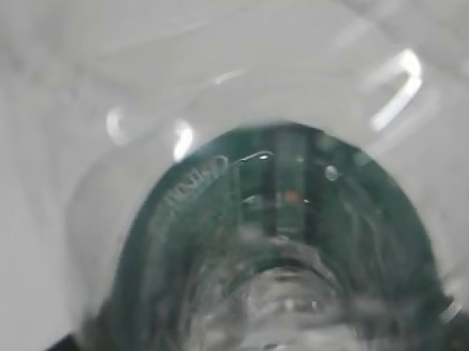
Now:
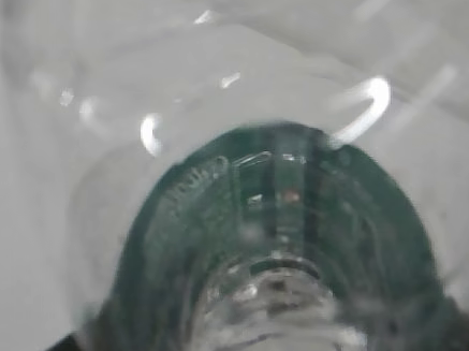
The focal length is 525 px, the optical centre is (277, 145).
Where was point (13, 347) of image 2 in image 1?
out of view
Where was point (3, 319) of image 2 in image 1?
out of view
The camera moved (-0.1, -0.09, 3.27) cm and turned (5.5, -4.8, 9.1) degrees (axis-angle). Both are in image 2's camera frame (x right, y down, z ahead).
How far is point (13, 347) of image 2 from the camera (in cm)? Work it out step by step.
Same point in image 1: out of view, so can't triangulate
Depth by eye ≈ 26.9 cm
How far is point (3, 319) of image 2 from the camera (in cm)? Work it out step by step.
Same point in image 1: out of view, so can't triangulate
Depth by eye ≈ 27.7 cm
